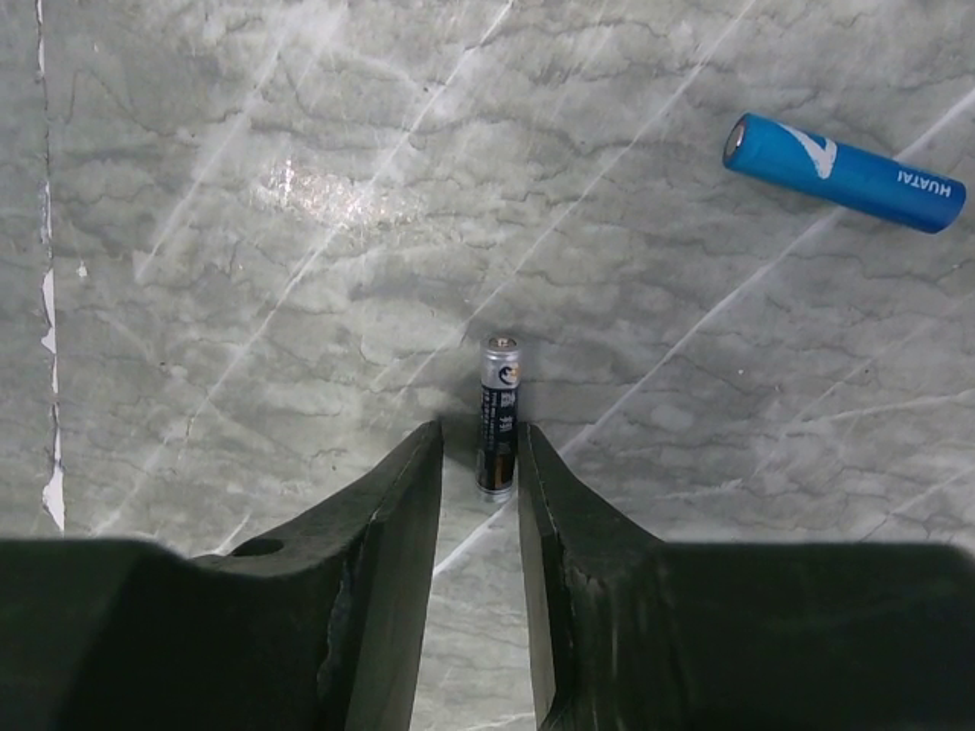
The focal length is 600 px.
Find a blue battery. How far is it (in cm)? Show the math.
Position in the image: (841, 171)
Opposite edges: (835, 203), (853, 147)
Size in the image = √((853 - 835)² + (203 - 147)²) = 59 px
True size ≈ 1.0 cm
Depth = focal length × true size / size in the image = 600 × 1.0 / 59 = 10.2 cm
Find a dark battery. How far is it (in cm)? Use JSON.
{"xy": [498, 416], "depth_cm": 14.2}
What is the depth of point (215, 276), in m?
0.139
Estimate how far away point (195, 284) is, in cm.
14.0
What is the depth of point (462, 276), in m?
0.133
